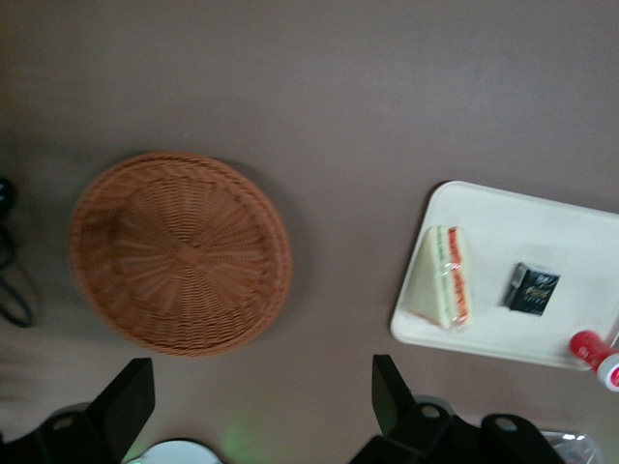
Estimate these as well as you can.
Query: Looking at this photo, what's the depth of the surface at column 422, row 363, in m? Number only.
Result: 0.625
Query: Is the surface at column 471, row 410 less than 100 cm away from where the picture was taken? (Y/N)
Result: Y.
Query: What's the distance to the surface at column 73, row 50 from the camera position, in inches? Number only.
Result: 18.0
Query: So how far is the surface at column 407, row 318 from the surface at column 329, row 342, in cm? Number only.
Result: 13.1
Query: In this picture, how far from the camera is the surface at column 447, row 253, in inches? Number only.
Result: 20.8
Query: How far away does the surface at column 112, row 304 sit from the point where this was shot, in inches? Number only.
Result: 20.7
